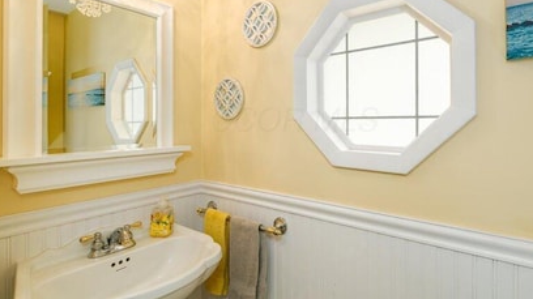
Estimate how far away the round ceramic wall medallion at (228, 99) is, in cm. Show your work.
Edges: (228, 77), (228, 120)
Actual size: about 21.6 cm
Size in the image = 120 - 77 = 43 px
Focal length: about 300 px
Depth = focal length * actual size / size in the image = 300 * 21.6 / 43 = 150.7 cm
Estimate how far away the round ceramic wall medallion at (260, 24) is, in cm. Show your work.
Edges: (260, 0), (260, 48)
Actual size: about 21.7 cm
Size in the image = 48 - 0 = 48 px
Depth = focal length * actual size / size in the image = 300 * 21.7 / 48 = 135.6 cm
